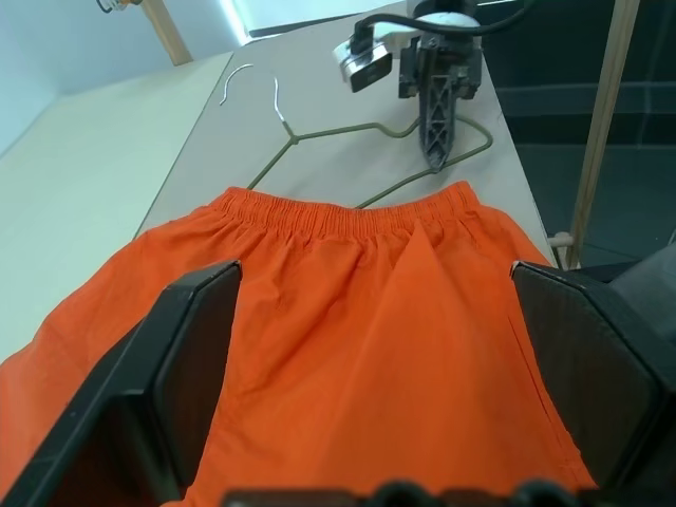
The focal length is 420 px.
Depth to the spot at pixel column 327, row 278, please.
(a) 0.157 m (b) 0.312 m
(b)

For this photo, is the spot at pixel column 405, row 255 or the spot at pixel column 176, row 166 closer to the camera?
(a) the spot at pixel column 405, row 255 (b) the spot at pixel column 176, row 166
(a)

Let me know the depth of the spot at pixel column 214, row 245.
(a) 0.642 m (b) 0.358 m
(b)

